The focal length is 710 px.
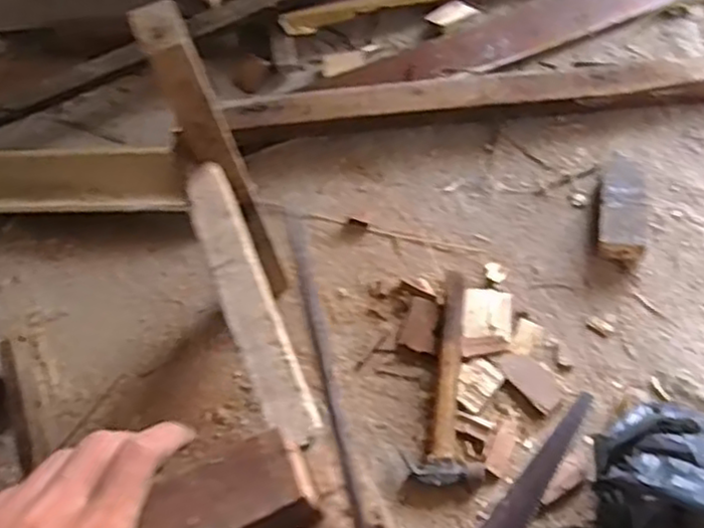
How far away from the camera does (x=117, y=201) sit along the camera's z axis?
1.023 m

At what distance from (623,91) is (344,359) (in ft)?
1.755

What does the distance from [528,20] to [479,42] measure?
89 mm

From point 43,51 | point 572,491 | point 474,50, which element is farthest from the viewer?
point 43,51

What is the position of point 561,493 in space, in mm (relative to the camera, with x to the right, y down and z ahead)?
(224, 243, 746)

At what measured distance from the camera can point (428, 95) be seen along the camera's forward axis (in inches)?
38.75

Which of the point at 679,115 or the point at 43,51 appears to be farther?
the point at 43,51

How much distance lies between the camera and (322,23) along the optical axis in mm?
1108

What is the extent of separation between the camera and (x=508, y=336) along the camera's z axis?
0.841m

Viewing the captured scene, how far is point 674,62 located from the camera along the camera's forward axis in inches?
38.50

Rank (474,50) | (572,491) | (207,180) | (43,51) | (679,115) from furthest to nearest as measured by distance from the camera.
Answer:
(43,51) → (474,50) → (679,115) → (572,491) → (207,180)

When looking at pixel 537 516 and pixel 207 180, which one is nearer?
pixel 207 180

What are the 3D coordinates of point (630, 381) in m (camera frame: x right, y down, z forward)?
(0.325, 0.137, 0.802)

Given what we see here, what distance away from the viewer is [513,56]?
3.435 ft

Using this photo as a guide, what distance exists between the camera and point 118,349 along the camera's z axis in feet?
3.063

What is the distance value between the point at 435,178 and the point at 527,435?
1.214ft

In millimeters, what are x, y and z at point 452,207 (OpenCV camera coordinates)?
(139, -78, 954)

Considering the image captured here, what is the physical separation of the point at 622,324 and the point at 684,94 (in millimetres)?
360

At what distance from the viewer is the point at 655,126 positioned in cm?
95.5

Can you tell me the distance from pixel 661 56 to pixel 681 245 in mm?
326

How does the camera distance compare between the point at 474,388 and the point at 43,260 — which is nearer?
the point at 474,388

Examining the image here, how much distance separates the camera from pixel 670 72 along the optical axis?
95.4cm

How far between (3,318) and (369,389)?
0.486 meters
